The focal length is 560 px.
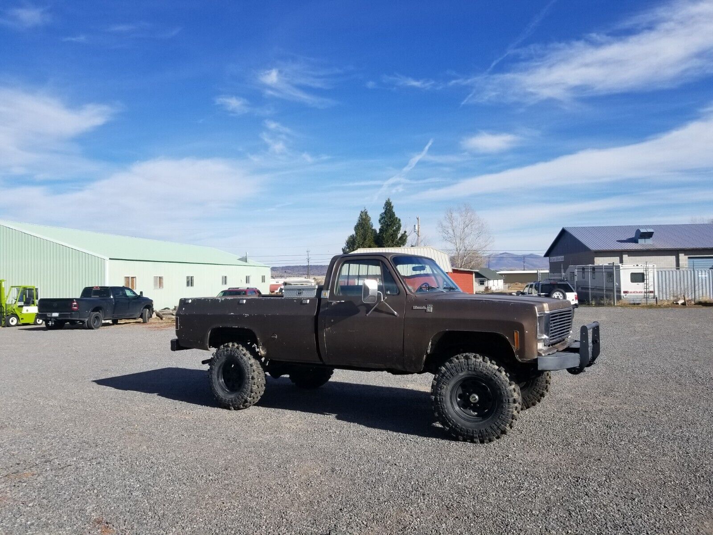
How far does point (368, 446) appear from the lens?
5980 mm

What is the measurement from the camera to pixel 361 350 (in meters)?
6.92

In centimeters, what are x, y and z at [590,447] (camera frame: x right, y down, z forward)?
(243, 187, 581)

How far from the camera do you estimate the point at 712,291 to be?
34625 mm

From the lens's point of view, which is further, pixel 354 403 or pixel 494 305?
pixel 354 403

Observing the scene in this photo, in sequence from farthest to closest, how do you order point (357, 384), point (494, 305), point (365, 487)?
point (357, 384), point (494, 305), point (365, 487)

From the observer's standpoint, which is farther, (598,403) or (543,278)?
(543,278)

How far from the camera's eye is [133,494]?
469cm

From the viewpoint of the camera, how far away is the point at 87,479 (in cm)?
505

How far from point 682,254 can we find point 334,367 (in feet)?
161

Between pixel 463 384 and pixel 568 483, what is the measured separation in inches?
68.6

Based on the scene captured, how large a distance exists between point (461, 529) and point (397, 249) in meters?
24.8

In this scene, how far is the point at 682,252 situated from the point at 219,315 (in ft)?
163

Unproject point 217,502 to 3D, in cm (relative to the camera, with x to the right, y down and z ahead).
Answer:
(-112, 189, 451)

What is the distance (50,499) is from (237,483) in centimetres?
151

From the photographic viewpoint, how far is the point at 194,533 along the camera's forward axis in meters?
3.96

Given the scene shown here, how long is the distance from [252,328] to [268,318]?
1.07 feet

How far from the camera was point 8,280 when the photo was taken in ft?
110

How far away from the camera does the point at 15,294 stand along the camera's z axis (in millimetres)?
32438

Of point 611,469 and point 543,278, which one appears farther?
point 543,278

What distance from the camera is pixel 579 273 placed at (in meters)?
40.5

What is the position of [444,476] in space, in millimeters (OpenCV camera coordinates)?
(794, 1894, 5066)

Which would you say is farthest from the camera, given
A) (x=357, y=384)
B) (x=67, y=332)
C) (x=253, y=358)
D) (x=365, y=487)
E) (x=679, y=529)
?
(x=67, y=332)
